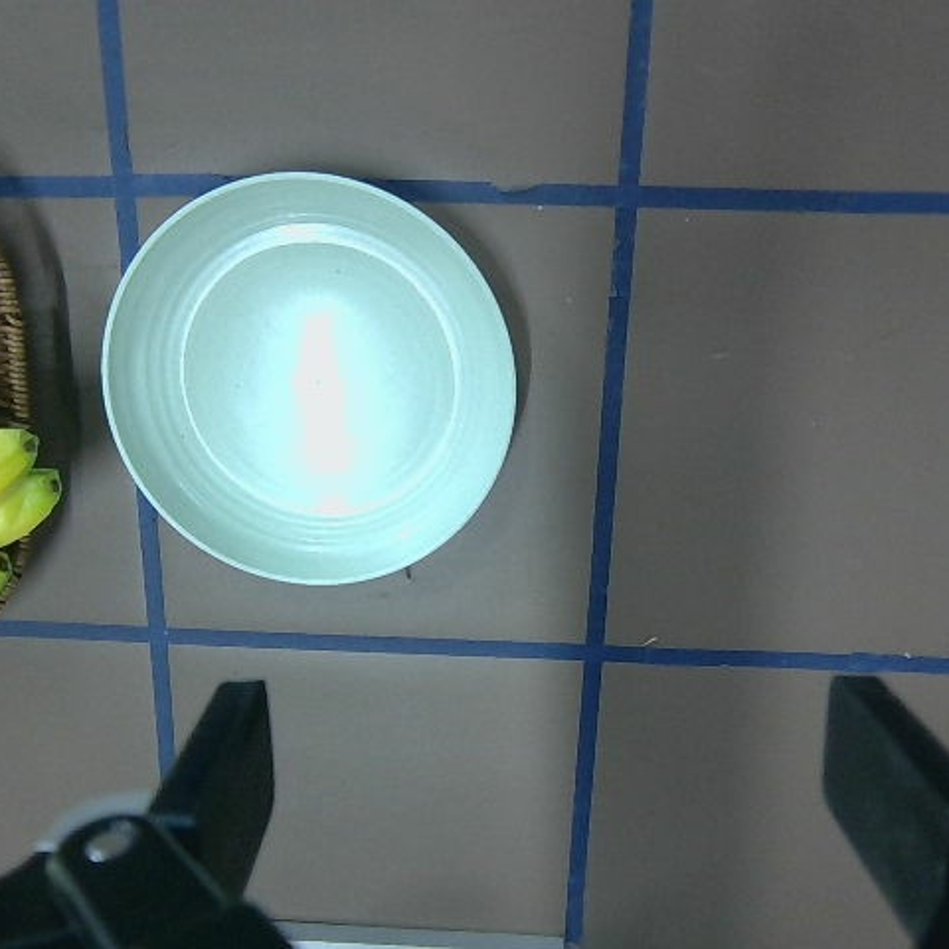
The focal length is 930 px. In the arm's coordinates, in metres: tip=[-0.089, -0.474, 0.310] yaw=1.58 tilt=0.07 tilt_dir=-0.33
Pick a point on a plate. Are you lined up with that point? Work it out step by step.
Plate: at (309, 366)
Going straight down, the gripper lands at: (531, 381)
Gap right in the image ≈ -0.109 m
Gap up in the image ≈ 0.011 m
Image right, in the arm's axes = (cos(yaw), sin(yaw)) = (cos(1.58), sin(1.58)) = (-0.009, 1.000)
Image up, in the arm's axes = (-sin(yaw), cos(yaw)) = (-1.000, -0.009)
Move = gap right × image right + gap up × image up = -0.109 × (-0.009, 1.000) + 0.011 × (-1.000, -0.009) = (-0.010, -0.109) m
New position = tip + move = (-0.089, -0.474) + (-0.010, -0.109) = (-0.099, -0.583) m
Distance to move = √((-0.010)² + (-0.109)²) = 0.109 m
Lined up (within 0.02 m)? 0.109 ≥ 0.02, so no
